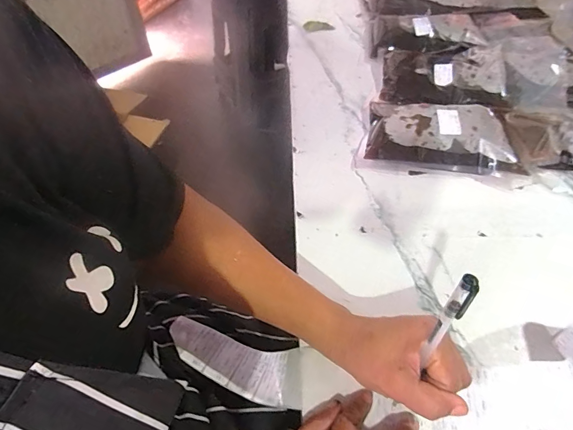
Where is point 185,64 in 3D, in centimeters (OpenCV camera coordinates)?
(-51.1, -75.9, 196.5)

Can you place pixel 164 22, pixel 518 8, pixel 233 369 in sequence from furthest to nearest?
1. pixel 164 22
2. pixel 518 8
3. pixel 233 369

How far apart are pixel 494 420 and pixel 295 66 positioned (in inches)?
22.42

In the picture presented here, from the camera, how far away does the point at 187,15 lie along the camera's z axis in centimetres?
217.4

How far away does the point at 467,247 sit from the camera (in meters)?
0.43

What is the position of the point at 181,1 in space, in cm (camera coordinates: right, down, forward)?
(-61.0, -124.4, 226.5)

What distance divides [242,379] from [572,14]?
83.1 cm

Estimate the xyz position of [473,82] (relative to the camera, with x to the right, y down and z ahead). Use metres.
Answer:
(0.273, -0.193, 0.576)

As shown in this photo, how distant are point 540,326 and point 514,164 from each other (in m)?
0.20

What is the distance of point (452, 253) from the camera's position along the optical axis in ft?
1.41

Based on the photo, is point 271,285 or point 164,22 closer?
point 271,285

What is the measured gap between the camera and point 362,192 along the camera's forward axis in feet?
1.58

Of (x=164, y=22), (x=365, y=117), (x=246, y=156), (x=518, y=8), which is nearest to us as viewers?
(x=365, y=117)

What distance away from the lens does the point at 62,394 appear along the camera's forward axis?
166 millimetres

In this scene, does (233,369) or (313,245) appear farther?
(313,245)

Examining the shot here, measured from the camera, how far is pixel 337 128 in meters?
0.56

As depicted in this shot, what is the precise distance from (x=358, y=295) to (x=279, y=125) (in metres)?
1.28

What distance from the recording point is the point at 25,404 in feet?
0.52

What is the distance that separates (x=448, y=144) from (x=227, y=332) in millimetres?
346

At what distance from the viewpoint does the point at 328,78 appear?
640 millimetres

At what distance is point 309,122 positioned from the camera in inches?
22.42

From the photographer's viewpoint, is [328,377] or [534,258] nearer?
[328,377]

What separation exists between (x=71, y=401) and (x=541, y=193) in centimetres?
52.5
